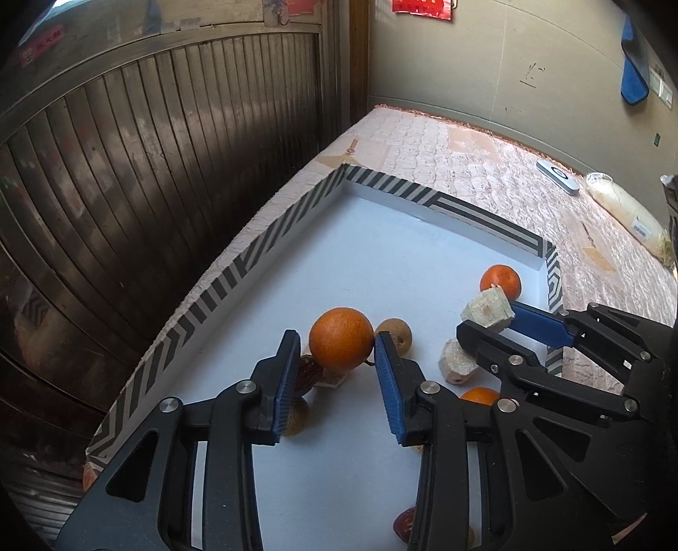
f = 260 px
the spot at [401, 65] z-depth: 21.3 in
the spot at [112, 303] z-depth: 8.1 in
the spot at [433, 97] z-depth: 23.0 in
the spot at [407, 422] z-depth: 2.6 in
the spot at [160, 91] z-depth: 7.0 in
